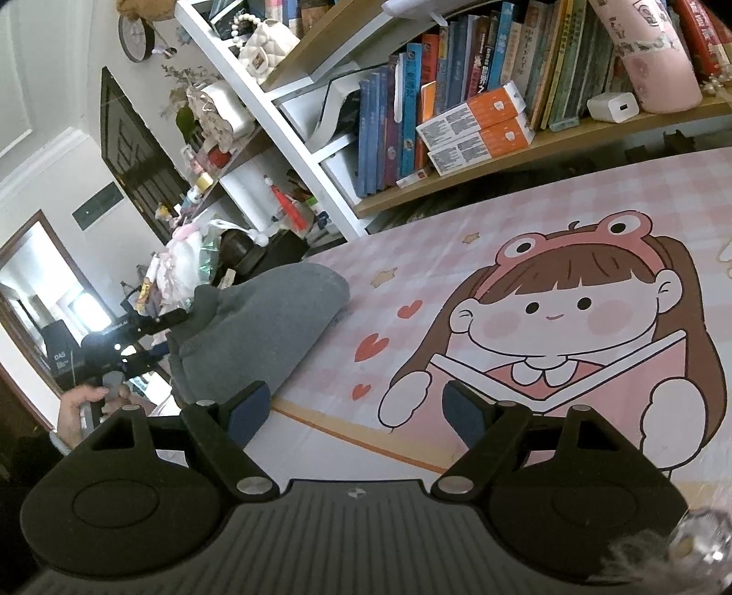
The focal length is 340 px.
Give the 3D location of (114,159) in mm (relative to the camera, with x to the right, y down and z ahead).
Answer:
(-1778, -1071, 1917)

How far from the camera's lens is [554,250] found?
0.226m

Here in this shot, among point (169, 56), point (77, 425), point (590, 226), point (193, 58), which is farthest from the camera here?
point (193, 58)

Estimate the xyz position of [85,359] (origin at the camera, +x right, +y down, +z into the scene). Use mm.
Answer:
(-283, 59, 275)

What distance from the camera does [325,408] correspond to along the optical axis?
248 mm

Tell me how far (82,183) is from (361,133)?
2.678m

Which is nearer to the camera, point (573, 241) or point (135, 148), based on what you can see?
point (573, 241)

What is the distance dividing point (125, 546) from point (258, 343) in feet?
0.912

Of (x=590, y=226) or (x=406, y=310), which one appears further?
(x=406, y=310)

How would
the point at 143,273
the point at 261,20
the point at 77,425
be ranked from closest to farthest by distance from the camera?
the point at 77,425 < the point at 261,20 < the point at 143,273

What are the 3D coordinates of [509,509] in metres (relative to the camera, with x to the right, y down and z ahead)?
(0.027, 0.035, 0.046)

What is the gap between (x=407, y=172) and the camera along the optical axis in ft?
1.735

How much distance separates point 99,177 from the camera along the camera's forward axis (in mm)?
2055

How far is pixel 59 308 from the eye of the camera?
2.228 m

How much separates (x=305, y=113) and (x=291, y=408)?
545mm

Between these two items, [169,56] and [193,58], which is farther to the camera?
[193,58]

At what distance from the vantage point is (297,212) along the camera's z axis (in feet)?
2.319

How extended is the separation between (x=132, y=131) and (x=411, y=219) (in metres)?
1.861

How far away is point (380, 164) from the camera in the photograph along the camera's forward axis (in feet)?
1.817

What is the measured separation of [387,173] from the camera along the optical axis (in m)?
0.557

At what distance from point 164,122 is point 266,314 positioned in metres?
1.480

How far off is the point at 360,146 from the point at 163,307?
582 mm

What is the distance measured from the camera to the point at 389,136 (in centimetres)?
50.4
